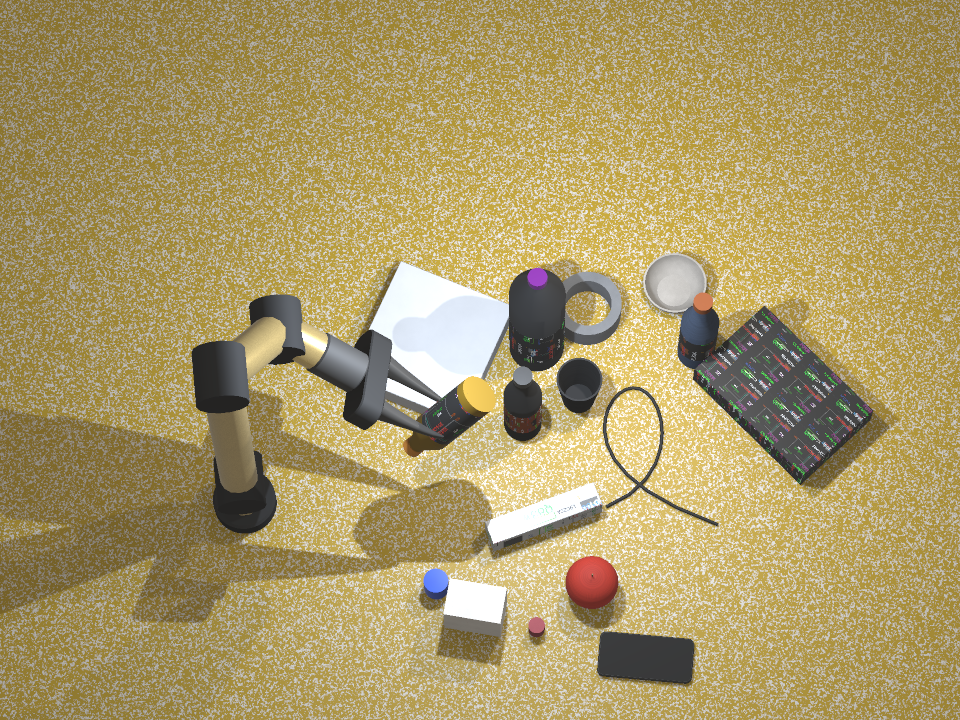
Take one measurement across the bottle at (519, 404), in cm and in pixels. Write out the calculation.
Actual size ~ 5.7 cm
Edges: (504, 404), (541, 404)
Size in pixels = 541 - 504 = 37 px
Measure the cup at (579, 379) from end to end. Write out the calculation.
Actual size ~ 8.5 cm
Edges: (579, 358), (579, 412)
Size in pixels = 412 - 358 = 54 px
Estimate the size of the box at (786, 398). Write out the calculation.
Actual size ~ 24.9 cm
Edges: (727, 340), (838, 449)
Size in pixels = sqrt((838 - 727)**2 + (449 - 340)**2) = 156 px
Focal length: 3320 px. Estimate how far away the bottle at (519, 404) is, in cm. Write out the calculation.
Depth = focal length * actual size / size in pixels = 3320 * 5.7 / 37 = 511.5 cm
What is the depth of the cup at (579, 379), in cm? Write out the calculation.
Depth = focal length * actual size / size in pixels = 3320 * 8.5 / 54 = 522.6 cm
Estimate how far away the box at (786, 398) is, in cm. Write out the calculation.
Depth = focal length * actual size / size in pixels = 3320 * 24.9 / 156 = 529.9 cm
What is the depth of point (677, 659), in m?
5.137
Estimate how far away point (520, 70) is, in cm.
547.9
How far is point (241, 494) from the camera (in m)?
5.080
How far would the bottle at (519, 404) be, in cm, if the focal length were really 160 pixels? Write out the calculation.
Depth = focal length * actual size / size in pixels = 160 * 5.7 / 37 = 24.6 cm
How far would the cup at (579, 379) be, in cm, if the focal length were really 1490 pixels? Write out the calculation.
Depth = focal length * actual size / size in pixels = 1490 * 8.5 / 54 = 234.5 cm
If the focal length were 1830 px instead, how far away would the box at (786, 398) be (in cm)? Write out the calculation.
Depth = focal length * actual size / size in pixels = 1830 * 24.9 / 156 = 292.1 cm
